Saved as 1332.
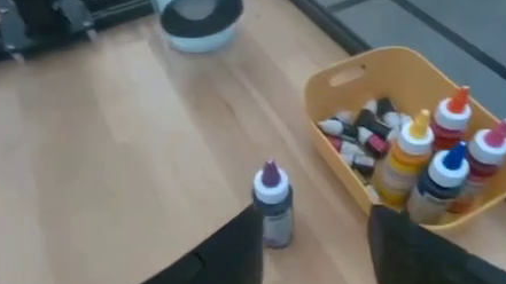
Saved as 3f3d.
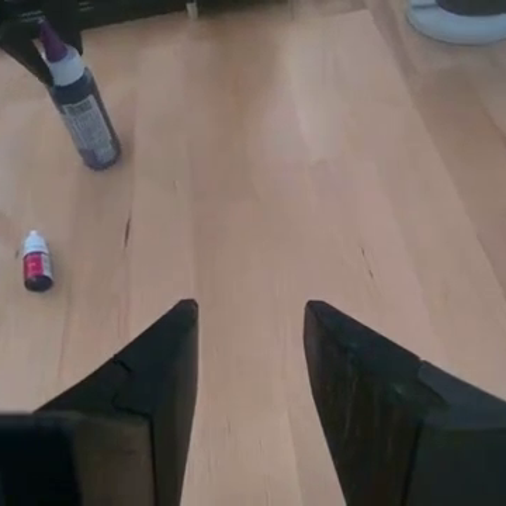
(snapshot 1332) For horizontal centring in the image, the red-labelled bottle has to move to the left.
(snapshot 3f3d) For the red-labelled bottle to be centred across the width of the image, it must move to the right.
